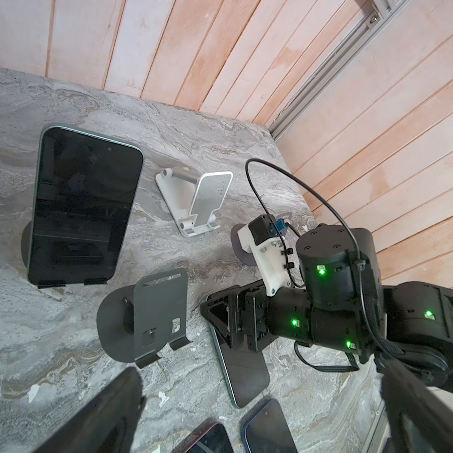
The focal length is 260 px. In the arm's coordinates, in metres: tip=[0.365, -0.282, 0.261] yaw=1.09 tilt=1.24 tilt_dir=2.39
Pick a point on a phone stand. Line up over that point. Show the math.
Phone stand: at (183, 185)
Where the gripper would land: (98, 426)
Offset right in the picture ≈ 0.017 m
Offset up in the picture ≈ 0.318 m
Picture right, in the arm's axes = (cos(yaw), sin(yaw)) = (cos(1.09), sin(1.09)) = (0.462, 0.887)
Picture up, in the arm's axes = (-sin(yaw), cos(yaw)) = (-0.887, 0.462)
Move = offset right × picture right + offset up × picture up = 0.017 × (0.462, 0.887) + 0.318 × (-0.887, 0.462) = (-0.274, 0.162) m
Goal = tip + move = (0.365, -0.282) + (-0.274, 0.162) = (0.091, -0.120) m
Distance to move = √((-0.274)² + 0.162²) = 0.318 m
Lined up already (within 0.02 m)? 0.318 ≥ 0.02, so no
